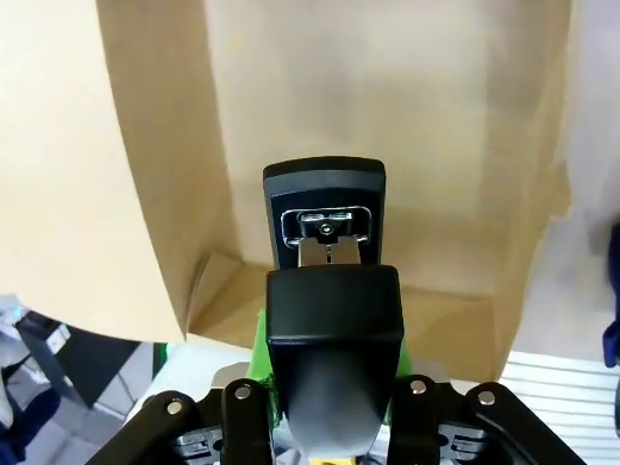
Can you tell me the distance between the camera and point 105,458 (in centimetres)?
8.6

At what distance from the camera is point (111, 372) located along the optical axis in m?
1.78

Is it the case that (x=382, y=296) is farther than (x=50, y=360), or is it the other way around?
(x=50, y=360)

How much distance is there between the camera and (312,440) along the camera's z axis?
12.7 centimetres

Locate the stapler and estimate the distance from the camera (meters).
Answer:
(324, 228), 0.142 meters

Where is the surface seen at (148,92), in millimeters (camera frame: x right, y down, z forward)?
(-79, -69, 196)

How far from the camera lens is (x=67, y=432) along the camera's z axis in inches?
89.76

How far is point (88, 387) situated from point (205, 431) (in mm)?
1909

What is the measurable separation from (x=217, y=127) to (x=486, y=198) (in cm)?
16.6

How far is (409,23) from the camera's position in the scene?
0.644ft

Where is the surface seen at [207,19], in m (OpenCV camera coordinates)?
(-0.059, -0.122, 0.225)

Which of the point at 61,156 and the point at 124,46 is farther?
the point at 61,156

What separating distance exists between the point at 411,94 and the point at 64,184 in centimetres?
19.3

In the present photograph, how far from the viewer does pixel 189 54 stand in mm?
221

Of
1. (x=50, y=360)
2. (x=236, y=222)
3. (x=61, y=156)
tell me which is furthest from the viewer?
(x=50, y=360)

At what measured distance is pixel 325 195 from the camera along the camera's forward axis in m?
0.14

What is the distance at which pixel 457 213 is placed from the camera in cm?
24.5

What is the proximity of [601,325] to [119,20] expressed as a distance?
0.34 m
